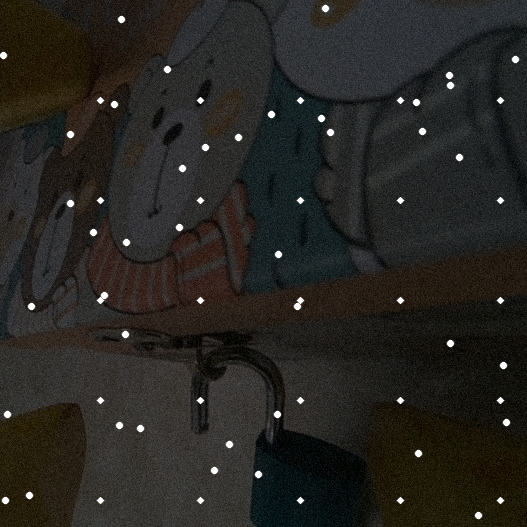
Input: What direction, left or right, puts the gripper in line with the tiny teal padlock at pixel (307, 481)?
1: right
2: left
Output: 1: right
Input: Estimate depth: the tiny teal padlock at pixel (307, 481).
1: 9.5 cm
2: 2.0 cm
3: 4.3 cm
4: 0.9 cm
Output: 1: 9.5 cm
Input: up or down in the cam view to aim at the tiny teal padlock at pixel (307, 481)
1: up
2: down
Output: 2: down
